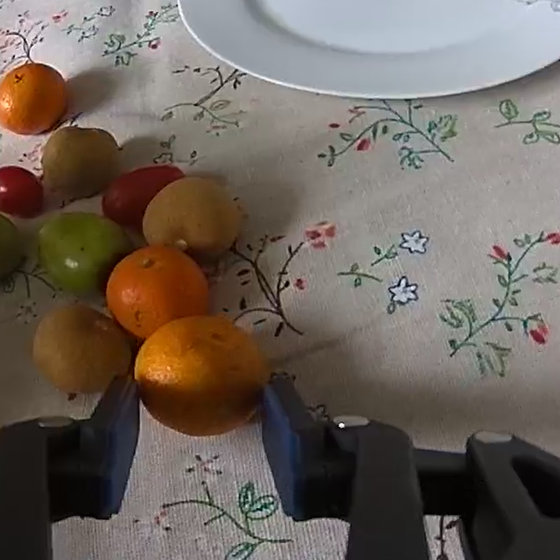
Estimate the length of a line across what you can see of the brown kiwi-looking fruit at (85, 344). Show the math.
True size ≈ 2.7 cm
Opposite edges: (42, 374), (115, 325)
Apparent size = √((115 − 42)² + (374 − 325)²) = 88 px
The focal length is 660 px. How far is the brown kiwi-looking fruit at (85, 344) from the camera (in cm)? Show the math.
Depth = focal length × true size ÷ apparent size = 660 × 2.7 ÷ 88 = 20.3 cm
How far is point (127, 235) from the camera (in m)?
0.226
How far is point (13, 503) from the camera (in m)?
0.073
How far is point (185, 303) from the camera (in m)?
0.188
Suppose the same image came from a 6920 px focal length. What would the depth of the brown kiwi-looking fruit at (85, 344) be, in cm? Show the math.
Depth = focal length × true size ÷ apparent size = 6920 × 2.7 ÷ 88 = 212.3 cm
